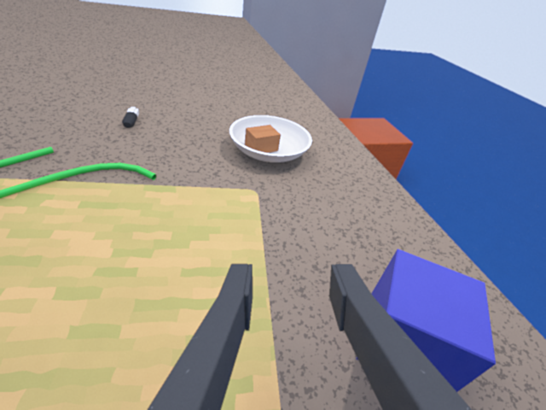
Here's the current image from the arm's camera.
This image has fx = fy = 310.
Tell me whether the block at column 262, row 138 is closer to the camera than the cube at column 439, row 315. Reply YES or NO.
NO

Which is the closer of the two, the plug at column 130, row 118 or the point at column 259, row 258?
the point at column 259, row 258

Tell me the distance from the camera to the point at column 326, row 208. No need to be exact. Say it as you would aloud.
thirteen inches

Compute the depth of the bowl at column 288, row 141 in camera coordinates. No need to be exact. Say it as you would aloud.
sixteen inches

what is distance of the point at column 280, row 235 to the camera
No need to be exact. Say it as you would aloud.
eleven inches

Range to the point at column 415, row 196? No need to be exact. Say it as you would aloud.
seventy-five inches

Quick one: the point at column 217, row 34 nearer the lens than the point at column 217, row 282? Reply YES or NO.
NO

